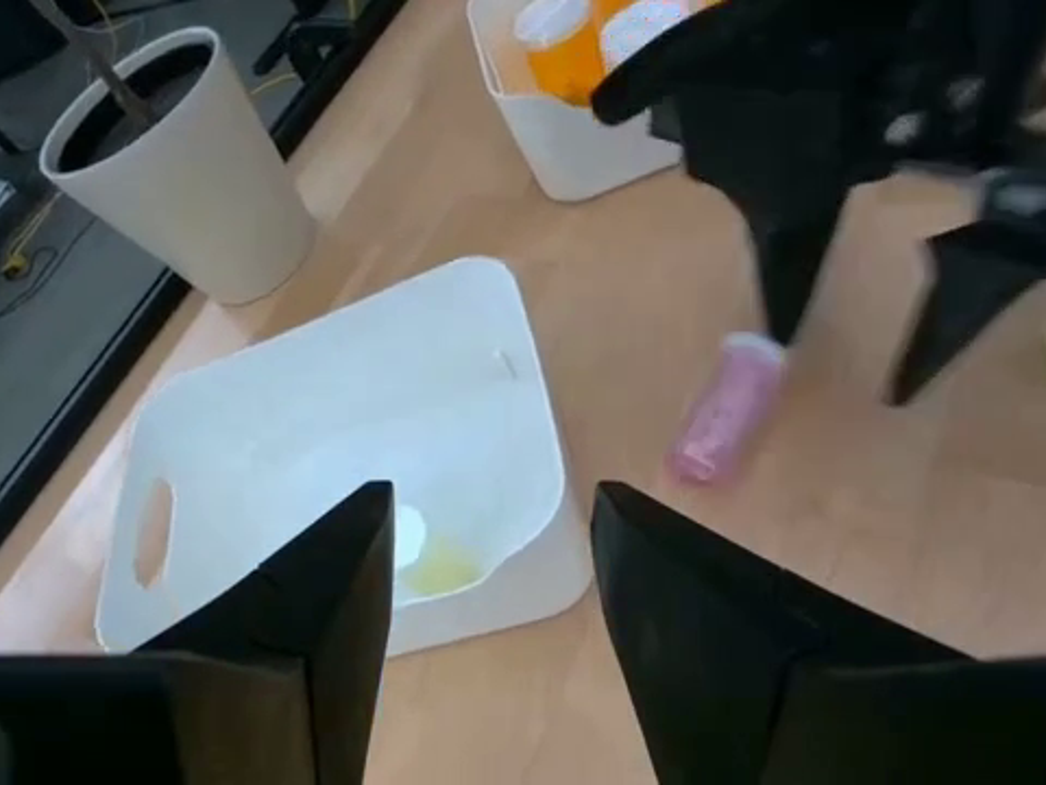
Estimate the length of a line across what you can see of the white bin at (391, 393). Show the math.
True size ≈ 20.7 cm
Opposite edges: (112, 549), (555, 423)
Size in the image = √((555 − 112)² + (549 − 423)²) = 461 px
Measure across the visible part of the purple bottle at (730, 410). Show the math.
True size ≈ 2.5 cm
Opposite edges: (702, 397), (759, 424)
Size in the image = √((759 − 702)² + (424 − 397)²) = 63 px
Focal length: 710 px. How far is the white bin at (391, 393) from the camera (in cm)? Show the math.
Distance = focal length × true size / size in the image = 710 × 20.7 / 461 = 31.9 cm
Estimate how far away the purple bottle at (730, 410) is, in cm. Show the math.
Distance = focal length × true size / size in the image = 710 × 2.5 / 63 = 28.2 cm
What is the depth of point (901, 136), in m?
0.196
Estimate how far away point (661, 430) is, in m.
0.312
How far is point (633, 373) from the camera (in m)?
0.335
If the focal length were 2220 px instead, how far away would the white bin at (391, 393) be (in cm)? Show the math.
Distance = focal length × true size / size in the image = 2220 × 20.7 / 461 = 99.7 cm
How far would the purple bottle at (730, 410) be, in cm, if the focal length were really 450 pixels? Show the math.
Distance = focal length × true size / size in the image = 450 × 2.5 / 63 = 17.9 cm
